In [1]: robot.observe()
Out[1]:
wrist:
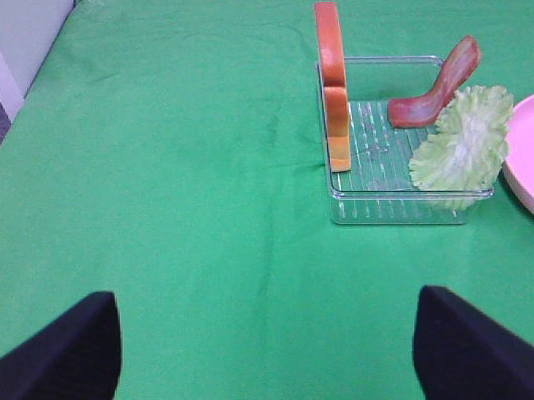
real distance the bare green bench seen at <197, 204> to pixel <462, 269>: 24 centimetres.
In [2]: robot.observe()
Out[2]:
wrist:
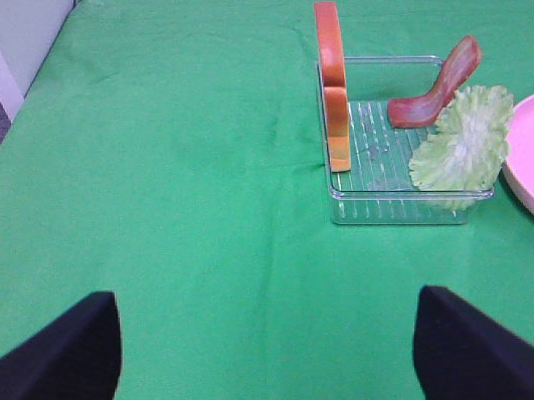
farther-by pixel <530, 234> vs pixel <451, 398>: 33 centimetres.
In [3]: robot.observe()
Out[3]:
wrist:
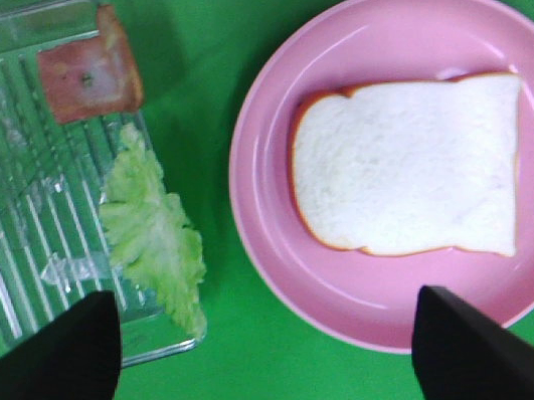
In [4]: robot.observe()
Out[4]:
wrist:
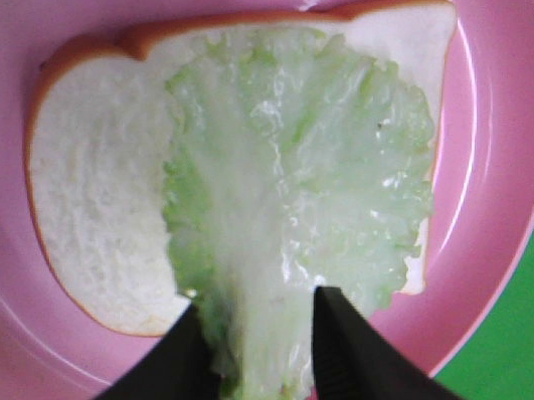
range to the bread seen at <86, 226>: 14 centimetres.
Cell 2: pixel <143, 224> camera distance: 45 centimetres.
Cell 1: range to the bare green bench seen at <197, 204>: 46 centimetres.
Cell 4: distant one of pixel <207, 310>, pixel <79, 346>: Pixel <79, 346>.
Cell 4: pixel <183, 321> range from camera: 10 centimetres.
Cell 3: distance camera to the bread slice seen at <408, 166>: 28 centimetres.
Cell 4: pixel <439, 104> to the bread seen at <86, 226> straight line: 12 centimetres.
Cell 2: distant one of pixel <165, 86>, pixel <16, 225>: Pixel <165, 86>.
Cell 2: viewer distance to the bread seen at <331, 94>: 42 centimetres.
